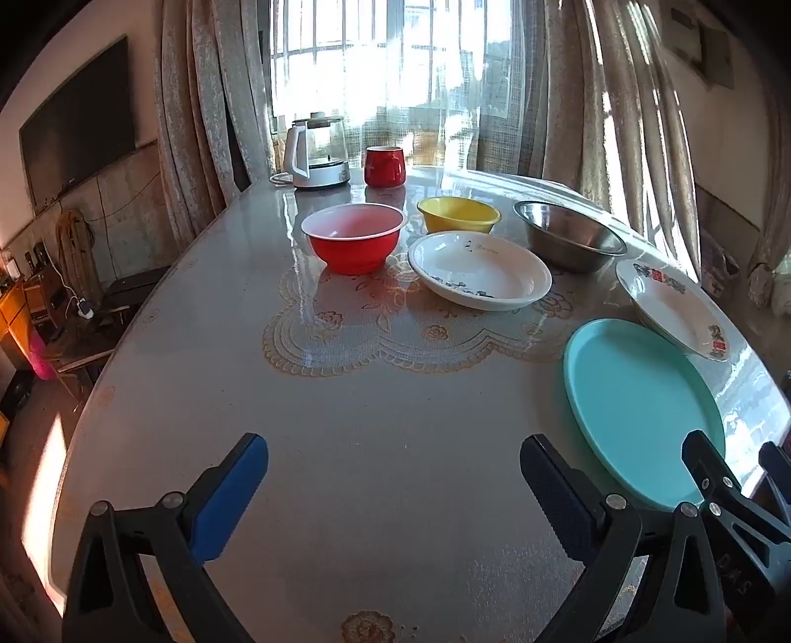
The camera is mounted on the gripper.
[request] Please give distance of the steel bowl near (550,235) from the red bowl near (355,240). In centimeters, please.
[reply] 22.2cm
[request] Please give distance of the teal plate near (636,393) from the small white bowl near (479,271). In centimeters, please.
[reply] 20.9cm
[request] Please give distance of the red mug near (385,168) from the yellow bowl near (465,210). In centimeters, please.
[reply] 22.8cm
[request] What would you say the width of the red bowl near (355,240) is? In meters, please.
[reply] 0.086m
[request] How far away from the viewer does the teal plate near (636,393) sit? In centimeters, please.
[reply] 19.3cm
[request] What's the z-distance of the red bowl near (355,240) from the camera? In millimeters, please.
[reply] 263mm
